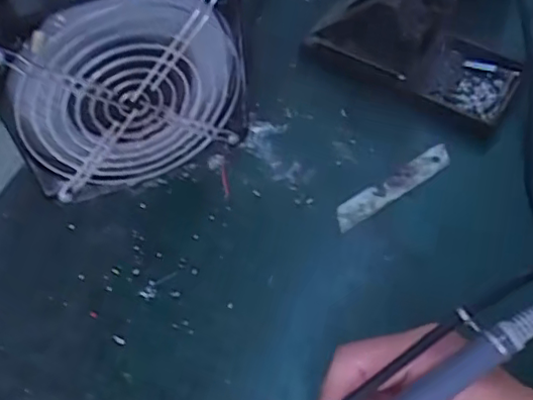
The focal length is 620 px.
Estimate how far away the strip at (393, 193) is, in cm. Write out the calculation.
Edge pixels: (337, 222), (448, 153)
Actual size ≈ 8.9 cm
Size in pixels = √((448 - 337)² + (222 - 153)²) = 131 px
Depth = focal length × actual size / size in pixels = 620 × 8.9 / 131 = 42.1 cm
